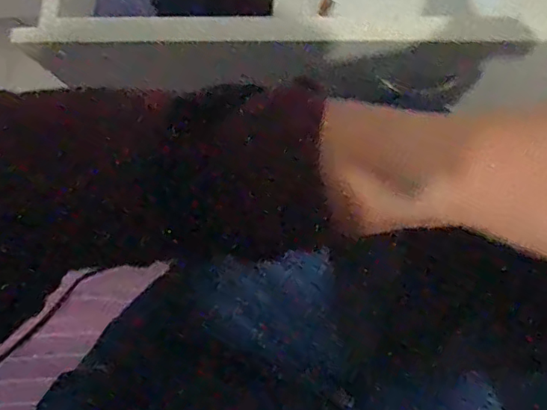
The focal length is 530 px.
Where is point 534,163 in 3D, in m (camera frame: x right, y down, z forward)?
(0.082, -0.013, 0.158)

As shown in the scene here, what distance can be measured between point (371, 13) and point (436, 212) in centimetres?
57.5

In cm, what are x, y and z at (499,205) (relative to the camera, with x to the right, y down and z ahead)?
(7.3, 0.0, 16.5)

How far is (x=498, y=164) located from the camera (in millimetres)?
161

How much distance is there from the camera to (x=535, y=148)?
0.158 meters

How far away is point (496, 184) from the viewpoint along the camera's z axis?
6.40 inches

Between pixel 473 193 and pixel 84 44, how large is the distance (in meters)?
0.512

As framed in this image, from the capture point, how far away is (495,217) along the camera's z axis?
0.166 m

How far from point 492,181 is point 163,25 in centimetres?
49.8

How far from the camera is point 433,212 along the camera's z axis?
169 millimetres

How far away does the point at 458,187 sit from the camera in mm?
164

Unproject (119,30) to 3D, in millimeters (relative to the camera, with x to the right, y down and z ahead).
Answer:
(-165, -189, 578)

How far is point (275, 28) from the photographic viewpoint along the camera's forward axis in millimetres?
585

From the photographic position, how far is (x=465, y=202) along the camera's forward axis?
16.6 cm

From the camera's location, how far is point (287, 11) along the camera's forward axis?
2.131 ft
